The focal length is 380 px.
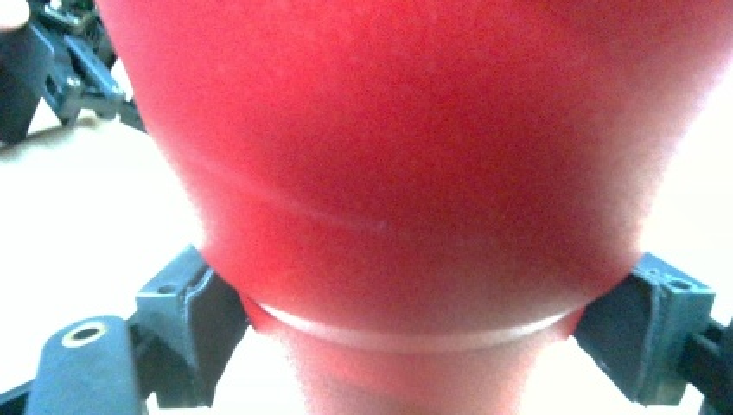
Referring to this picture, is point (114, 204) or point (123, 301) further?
point (114, 204)

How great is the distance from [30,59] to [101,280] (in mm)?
133

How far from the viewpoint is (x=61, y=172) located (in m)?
0.241

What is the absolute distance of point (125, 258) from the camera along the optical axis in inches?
7.17

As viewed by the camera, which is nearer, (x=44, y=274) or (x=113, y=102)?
(x=44, y=274)

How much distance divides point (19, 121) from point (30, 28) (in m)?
0.083

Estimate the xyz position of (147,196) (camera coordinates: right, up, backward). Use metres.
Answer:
(-0.127, 0.007, -0.219)

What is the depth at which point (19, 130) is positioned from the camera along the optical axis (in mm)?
255

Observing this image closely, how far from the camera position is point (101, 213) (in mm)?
209

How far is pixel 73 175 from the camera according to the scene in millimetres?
238

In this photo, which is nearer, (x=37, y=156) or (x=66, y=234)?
(x=66, y=234)

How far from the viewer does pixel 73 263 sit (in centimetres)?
18.1

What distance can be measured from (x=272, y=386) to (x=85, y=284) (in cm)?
10.4

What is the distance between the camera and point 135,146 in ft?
0.863

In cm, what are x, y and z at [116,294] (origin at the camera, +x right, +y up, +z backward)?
(-11.1, -3.9, -16.6)

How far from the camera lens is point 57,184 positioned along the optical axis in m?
0.231

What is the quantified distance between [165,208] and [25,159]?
0.131 m
